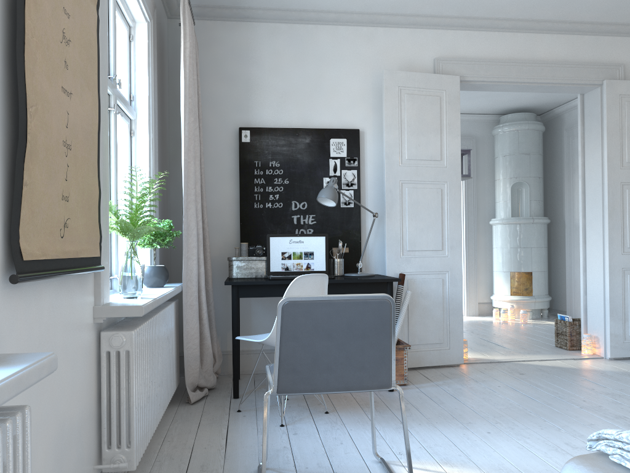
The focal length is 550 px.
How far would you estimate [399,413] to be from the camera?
317cm

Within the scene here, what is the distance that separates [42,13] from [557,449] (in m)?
2.69

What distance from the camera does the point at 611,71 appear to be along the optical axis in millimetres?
4628

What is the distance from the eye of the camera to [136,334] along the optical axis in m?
2.17

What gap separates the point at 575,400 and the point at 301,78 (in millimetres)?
3020

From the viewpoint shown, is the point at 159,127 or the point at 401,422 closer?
the point at 401,422

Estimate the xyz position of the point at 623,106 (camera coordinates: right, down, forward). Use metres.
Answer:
(2.60, -1.17, 4.59)

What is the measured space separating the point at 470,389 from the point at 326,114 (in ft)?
7.64

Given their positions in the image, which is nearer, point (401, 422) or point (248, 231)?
point (401, 422)

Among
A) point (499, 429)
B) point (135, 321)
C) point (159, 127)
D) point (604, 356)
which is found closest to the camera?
point (135, 321)

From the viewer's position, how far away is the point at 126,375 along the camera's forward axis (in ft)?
7.08

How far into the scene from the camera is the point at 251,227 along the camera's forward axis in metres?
4.21

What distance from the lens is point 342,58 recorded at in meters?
4.37

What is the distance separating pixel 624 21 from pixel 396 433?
395 cm

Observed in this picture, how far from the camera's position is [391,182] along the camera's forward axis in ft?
13.9

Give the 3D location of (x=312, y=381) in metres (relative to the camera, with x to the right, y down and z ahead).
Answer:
(-0.01, 0.49, 1.98)

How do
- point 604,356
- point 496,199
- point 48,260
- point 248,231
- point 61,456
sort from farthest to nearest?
point 496,199
point 604,356
point 248,231
point 61,456
point 48,260

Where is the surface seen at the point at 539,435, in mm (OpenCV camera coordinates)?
(1138, 956, 2760)

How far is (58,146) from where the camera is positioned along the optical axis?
5.23 ft

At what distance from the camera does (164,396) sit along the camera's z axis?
9.49 feet

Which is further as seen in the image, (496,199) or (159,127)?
(496,199)

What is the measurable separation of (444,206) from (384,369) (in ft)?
8.58

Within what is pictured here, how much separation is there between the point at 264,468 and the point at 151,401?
0.79 metres
